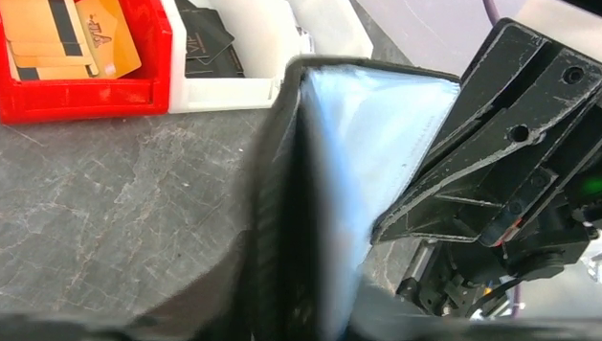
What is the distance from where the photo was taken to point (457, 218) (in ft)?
0.725

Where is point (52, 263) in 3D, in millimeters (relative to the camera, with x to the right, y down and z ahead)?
(-168, 63, 270)

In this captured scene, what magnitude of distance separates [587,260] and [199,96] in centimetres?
70.4

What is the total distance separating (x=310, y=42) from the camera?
0.521 metres

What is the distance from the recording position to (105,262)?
289 mm

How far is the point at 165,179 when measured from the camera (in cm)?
34.5

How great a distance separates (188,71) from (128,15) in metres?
0.068

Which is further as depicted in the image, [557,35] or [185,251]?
[185,251]

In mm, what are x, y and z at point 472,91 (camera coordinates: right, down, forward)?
(83, -38, 204)

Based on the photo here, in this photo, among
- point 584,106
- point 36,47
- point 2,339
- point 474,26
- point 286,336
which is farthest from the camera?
point 474,26

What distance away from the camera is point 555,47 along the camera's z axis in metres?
0.192

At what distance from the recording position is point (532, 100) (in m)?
0.190

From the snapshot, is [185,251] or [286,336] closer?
[286,336]

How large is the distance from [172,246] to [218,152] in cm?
10.4

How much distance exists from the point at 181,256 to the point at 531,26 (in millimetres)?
275

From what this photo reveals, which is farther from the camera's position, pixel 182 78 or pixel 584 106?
pixel 182 78

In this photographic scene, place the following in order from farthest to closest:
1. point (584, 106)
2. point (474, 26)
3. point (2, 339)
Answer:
point (474, 26) → point (584, 106) → point (2, 339)

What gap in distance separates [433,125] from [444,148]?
1.49 inches

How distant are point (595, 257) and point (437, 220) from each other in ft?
2.211

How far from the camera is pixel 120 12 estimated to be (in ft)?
1.145

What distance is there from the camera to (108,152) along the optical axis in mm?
328

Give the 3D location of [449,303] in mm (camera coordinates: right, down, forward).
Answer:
(165, 148, 459)

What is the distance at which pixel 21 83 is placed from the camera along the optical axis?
26.7cm
